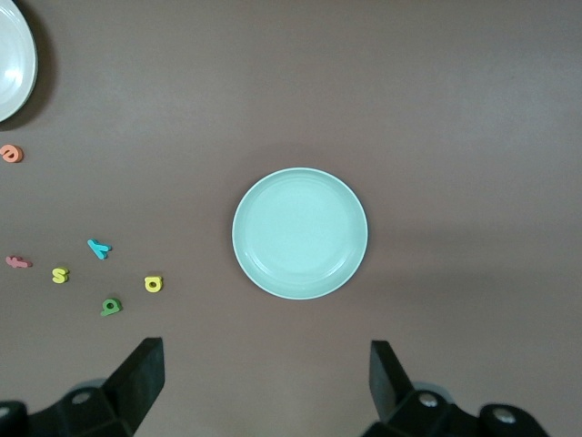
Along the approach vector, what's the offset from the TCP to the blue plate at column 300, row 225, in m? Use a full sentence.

The axial distance from the jaws to the blue plate is 0.373 meters.

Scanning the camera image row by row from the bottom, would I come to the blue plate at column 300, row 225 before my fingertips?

No.

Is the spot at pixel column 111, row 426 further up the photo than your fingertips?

No.

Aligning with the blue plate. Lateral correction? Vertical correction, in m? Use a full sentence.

To face the blue plate head-on, the hand should translate 0.025 meters to the right and 0.009 meters up.

